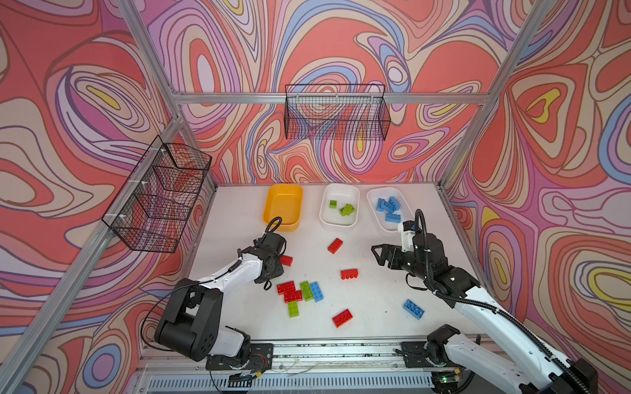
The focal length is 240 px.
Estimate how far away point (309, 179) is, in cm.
127.7
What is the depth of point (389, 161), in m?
1.199
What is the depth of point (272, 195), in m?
1.181
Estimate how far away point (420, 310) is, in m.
0.821
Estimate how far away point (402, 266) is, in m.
0.685
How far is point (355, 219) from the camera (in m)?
1.024
